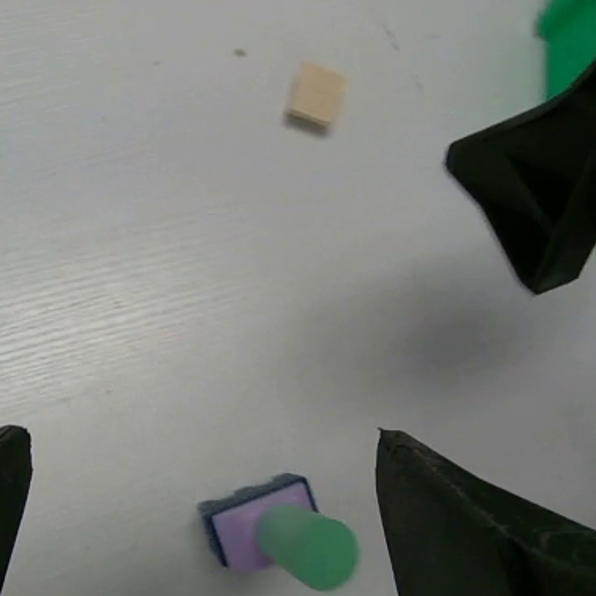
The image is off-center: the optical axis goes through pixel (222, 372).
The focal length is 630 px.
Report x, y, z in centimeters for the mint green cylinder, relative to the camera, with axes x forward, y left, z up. (25.4, -3.4, -6.9)
